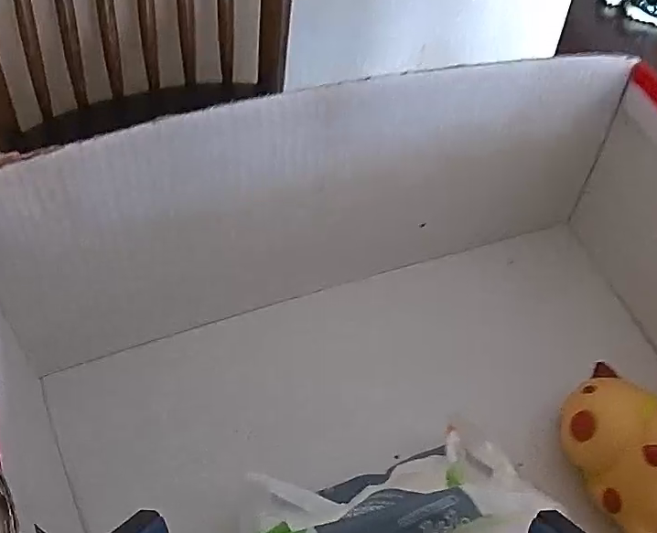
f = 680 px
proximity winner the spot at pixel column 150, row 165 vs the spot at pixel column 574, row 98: the spot at pixel column 150, row 165
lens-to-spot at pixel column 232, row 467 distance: 25.4 centimeters
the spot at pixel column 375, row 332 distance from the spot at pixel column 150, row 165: 12.8 centimeters
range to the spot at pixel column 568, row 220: 34.7 centimeters
